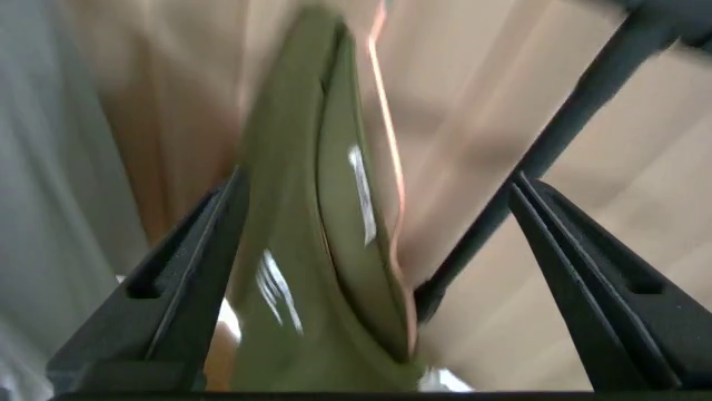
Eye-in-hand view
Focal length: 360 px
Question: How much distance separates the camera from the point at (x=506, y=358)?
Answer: 34.3in

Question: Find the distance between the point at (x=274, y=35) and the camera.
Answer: 21.6in

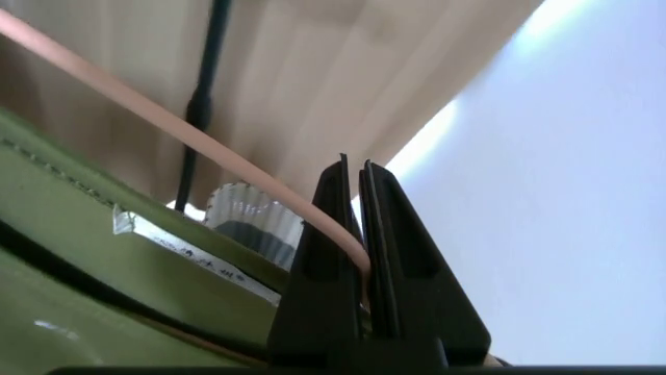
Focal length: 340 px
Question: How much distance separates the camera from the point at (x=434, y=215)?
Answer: 39.5in

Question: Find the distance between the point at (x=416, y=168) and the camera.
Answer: 41.0in

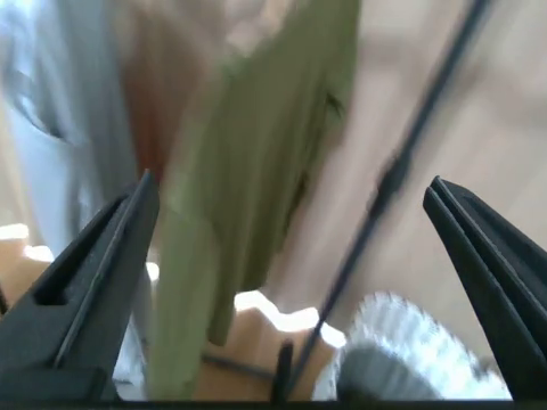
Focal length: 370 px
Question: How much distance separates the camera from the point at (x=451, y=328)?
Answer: 36.0in

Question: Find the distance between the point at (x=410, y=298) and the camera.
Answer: 37.3in

